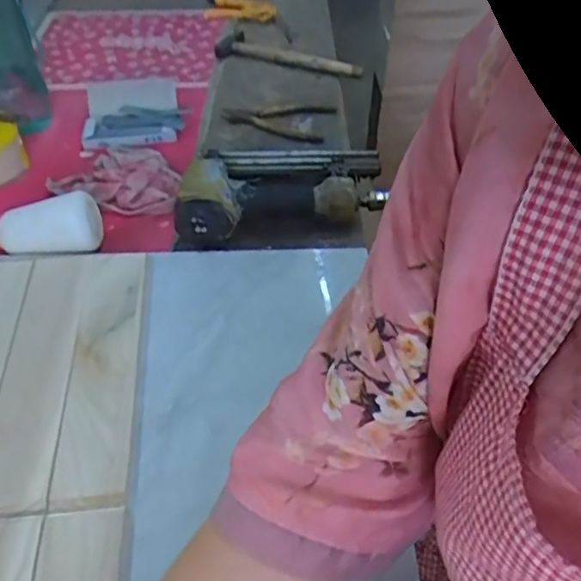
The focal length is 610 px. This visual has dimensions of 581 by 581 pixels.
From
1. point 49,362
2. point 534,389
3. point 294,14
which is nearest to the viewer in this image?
point 534,389

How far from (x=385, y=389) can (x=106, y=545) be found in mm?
262

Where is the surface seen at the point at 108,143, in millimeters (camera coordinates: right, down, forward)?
(-243, -197, 812)

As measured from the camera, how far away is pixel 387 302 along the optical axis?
276 millimetres

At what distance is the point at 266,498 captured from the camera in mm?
327

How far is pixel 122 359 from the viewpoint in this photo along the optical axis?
1.795 ft

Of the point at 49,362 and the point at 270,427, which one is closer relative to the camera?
the point at 270,427

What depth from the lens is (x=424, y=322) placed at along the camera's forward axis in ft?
0.881

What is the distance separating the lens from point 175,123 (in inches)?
32.78

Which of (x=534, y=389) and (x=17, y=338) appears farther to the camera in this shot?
(x=17, y=338)

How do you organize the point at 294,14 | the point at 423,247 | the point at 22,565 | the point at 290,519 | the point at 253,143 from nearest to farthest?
the point at 423,247 → the point at 290,519 → the point at 22,565 → the point at 253,143 → the point at 294,14

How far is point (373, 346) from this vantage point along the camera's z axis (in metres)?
0.290

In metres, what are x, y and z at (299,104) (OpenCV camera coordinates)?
(0.013, -0.270, 0.884)

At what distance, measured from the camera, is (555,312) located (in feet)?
0.708

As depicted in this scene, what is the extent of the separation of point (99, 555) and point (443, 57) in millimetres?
966

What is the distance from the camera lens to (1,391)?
519mm

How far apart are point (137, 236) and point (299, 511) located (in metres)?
0.450

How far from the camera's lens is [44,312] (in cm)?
57.9

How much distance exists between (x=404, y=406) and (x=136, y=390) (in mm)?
300

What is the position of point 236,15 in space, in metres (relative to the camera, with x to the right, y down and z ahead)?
(-0.094, -0.479, 1.063)

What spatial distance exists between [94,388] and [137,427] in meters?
0.058

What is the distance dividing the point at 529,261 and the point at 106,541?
0.358m

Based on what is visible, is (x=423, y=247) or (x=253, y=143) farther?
(x=253, y=143)
